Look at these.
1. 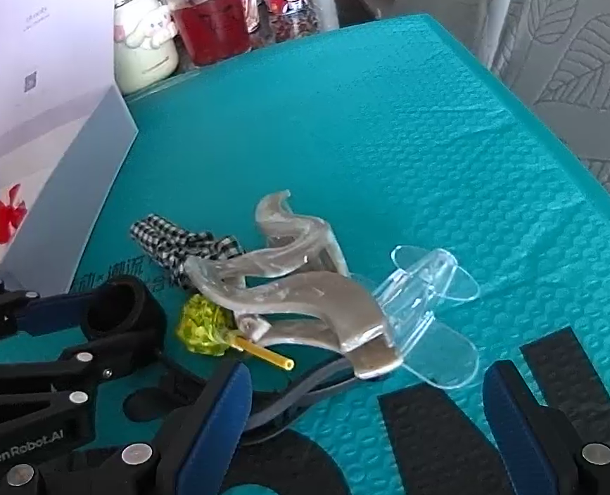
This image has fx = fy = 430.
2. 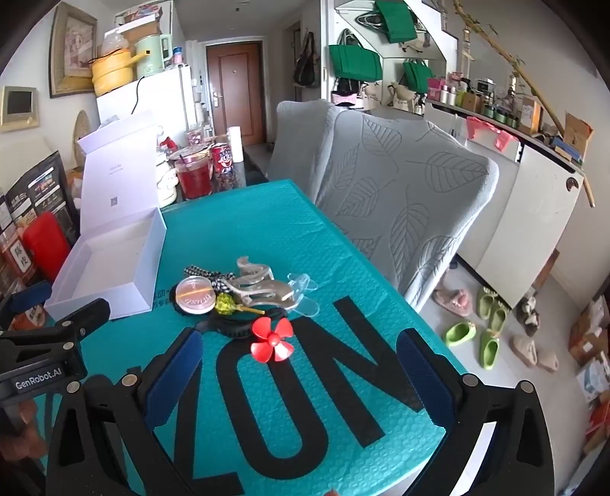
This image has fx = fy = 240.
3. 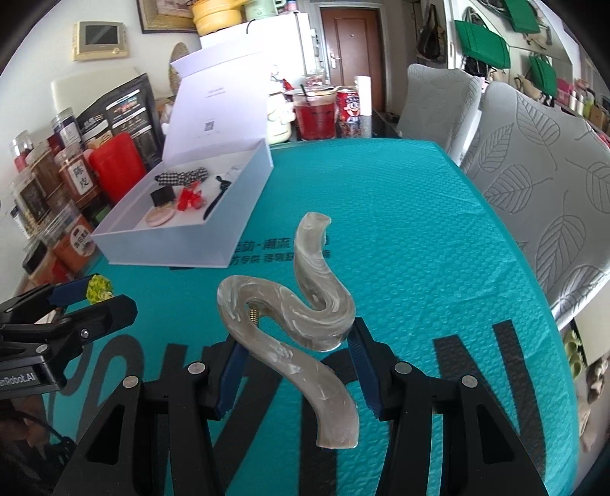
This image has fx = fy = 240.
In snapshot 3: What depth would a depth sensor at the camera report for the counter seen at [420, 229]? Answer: 232 millimetres, roughly.
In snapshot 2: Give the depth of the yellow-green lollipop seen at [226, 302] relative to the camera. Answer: It's about 276 millimetres away.
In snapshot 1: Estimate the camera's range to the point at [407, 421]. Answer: 153 millimetres.
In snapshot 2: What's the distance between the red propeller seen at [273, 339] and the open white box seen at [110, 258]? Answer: The distance is about 400 millimetres.
